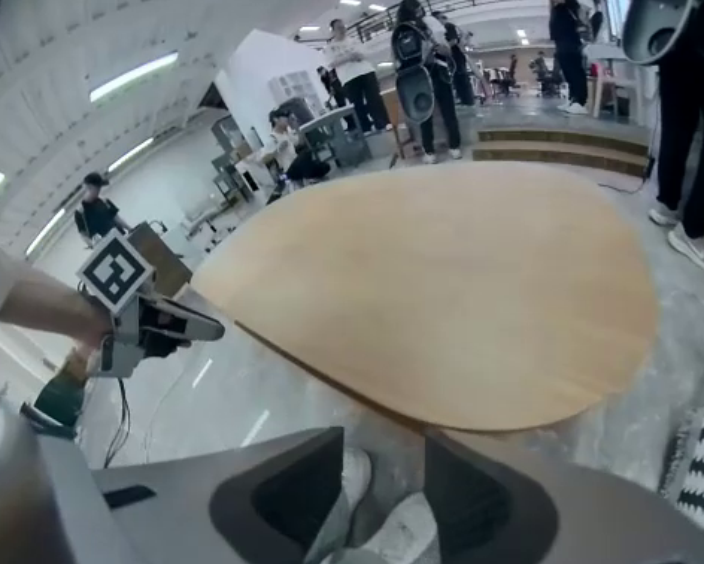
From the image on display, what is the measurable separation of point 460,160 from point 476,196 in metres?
1.945

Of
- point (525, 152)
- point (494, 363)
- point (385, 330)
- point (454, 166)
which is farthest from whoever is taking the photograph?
point (525, 152)

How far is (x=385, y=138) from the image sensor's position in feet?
8.885

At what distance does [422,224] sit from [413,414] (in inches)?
9.45

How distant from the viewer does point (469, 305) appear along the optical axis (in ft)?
0.559

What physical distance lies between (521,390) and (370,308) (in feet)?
0.471

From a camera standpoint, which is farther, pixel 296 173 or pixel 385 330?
pixel 296 173

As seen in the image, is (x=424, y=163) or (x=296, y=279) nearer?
(x=296, y=279)

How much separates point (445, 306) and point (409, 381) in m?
0.072

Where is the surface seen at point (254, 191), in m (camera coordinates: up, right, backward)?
(1.782, -1.906, -4.271)

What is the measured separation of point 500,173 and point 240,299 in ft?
1.603

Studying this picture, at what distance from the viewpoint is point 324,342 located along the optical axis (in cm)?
20.4

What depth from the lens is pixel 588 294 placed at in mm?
129

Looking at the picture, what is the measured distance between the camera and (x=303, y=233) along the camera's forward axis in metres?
0.438

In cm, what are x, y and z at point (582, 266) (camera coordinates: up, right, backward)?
(2.4, 21.1, -15.0)

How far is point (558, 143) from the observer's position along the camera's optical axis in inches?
51.69

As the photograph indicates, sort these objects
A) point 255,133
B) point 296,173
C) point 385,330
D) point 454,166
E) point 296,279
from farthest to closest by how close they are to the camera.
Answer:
point 255,133 → point 296,173 → point 454,166 → point 296,279 → point 385,330

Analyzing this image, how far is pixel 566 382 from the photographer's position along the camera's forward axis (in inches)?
3.72

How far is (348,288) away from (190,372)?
131.1 cm

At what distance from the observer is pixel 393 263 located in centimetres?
25.2

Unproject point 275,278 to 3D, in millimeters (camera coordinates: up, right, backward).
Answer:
(7, -118, -345)

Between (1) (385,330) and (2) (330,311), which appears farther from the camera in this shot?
(2) (330,311)

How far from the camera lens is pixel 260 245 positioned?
0.508m
